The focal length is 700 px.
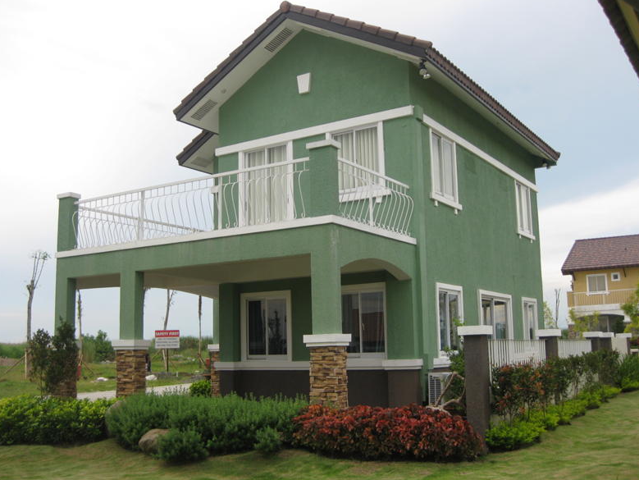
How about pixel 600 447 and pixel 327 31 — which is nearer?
pixel 600 447

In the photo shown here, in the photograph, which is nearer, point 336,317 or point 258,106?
point 336,317

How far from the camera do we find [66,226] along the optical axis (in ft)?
50.5

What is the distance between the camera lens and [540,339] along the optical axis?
14.3 m

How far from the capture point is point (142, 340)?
13839 millimetres

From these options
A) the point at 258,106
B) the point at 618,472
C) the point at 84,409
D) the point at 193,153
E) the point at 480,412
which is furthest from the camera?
the point at 193,153

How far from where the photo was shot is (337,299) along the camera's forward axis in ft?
37.1

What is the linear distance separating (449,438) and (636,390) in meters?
10.6

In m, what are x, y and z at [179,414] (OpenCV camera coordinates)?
(-2.25, 2.80, 11.19)

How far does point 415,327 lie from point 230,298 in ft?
16.3

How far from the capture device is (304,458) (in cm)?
1037

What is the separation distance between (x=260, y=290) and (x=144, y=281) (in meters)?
2.62

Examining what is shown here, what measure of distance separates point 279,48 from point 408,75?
3396 millimetres

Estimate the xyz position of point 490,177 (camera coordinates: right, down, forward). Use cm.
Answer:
(435, -159, 1775)

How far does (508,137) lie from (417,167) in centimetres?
622

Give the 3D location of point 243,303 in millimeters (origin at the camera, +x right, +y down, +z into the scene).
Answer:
(-1810, 1499, 16552)

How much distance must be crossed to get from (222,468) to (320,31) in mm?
9322

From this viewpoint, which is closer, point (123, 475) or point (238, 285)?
point (123, 475)

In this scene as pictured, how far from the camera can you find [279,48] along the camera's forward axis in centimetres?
1584

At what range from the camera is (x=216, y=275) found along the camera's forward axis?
15235 mm

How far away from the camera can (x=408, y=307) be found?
44.3 ft

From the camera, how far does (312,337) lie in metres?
11.2

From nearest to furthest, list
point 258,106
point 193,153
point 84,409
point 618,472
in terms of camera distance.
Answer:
point 618,472, point 84,409, point 258,106, point 193,153
